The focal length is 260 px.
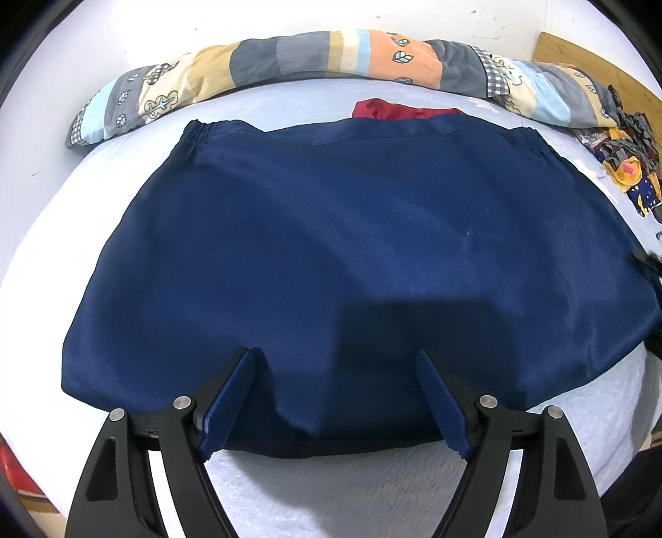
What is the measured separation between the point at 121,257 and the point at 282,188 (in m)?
0.126

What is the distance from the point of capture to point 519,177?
16.2cm

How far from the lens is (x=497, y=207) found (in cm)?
14.9

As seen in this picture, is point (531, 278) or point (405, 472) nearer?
point (405, 472)

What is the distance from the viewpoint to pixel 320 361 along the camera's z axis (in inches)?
4.45

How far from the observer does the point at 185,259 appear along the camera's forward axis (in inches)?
5.55

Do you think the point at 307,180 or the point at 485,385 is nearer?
the point at 485,385

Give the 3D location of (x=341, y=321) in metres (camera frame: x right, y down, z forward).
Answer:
(0.005, 0.020, 0.121)

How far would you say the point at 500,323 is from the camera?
0.116 metres

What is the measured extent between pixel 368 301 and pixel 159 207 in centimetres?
16.7

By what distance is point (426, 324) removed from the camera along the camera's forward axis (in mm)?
117

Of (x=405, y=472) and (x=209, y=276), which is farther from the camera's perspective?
(x=209, y=276)

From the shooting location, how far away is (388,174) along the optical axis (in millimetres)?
162

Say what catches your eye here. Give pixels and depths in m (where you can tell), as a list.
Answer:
- navy garment (352,257): 0.134 m
- patchwork bolster (331,54)
- pale bed (331,488)

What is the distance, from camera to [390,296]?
0.408ft

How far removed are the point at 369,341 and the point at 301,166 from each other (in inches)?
4.78

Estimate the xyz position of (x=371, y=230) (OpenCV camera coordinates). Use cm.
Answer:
(2.2, -2.7, 14.0)

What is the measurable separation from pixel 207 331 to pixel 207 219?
0.077 metres
